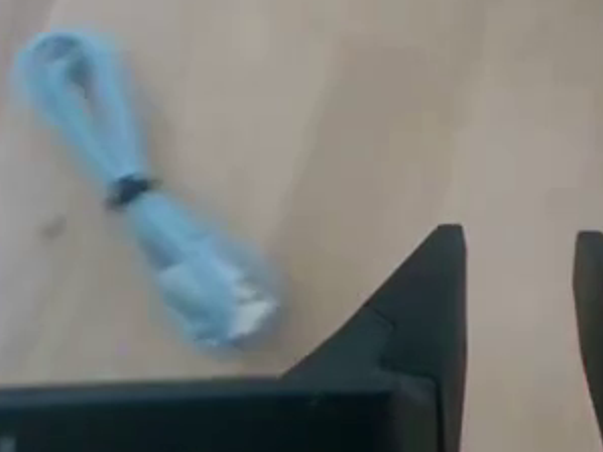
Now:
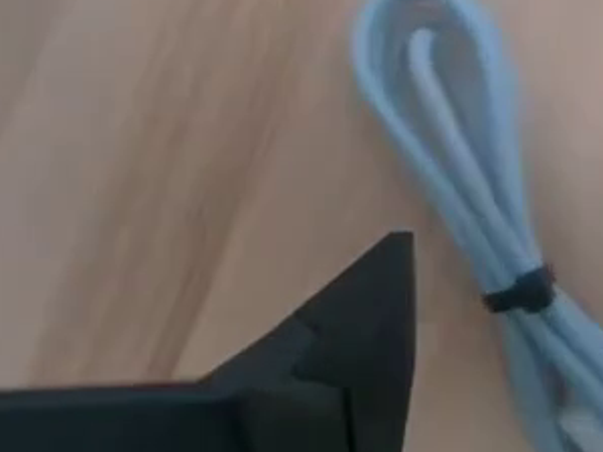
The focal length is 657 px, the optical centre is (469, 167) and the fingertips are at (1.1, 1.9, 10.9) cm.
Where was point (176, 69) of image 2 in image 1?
out of view
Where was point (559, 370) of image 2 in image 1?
[151, 241]
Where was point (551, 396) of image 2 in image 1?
[152, 262]
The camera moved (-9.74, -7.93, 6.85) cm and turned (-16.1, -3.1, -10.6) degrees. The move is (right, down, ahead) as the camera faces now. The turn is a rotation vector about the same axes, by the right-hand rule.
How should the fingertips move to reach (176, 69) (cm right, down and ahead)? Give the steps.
Same point in image 1: out of view, so can't triangulate
Depth ≈ 11.9 cm
Right of the camera = (x - centre x) * depth / focal length = (176 - 469) * 11.9 / 657 = -5.3 cm
Down from the camera = (y - centre y) * depth / focal length = (69 - 167) * 11.9 / 657 = -1.8 cm
Offset = (right, down, depth) - fingertips = (-5.3, -1.8, 11.9) - (1.1, 1.9, 10.9) = (-6.4, -3.7, 1.0) cm
Between the fingers? no
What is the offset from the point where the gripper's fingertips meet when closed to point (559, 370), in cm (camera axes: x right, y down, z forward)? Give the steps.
Same point in image 1: (151, 241)
Lens distortion: small
With the camera's turn undone = (151, 241) rotated by (16.1, 3.1, 10.6) degrees = (197, 0)
Parallax in y = 0 - 370 = -370 px
Pixels from centre = 0 - 167 = -167 px
Depth = (focal length * move down - pixels from centre * move ahead) / parallax = (657 * (-7.93) - (-167) * 6.85) / (-370) = (-5210.01 - (-1143.95)) / (-370) = -4066.06 / (-370) = 11.0 cm
Right of the camera = (x - centre x) * depth / focal length = (559 - 469) * 11.0 / 657 = 1.5 cm
Down from the camera = (y - centre y) * depth / focal length = (370 - 167) * 11.0 / 657 = 3.4 cm
Offset = (right, down, depth) - fingertips = (1.5, 3.4, 11.0) - (1.1, 1.9, 10.9) = (0.4, 1.5, 0.1) cm
Between the fingers? maybe
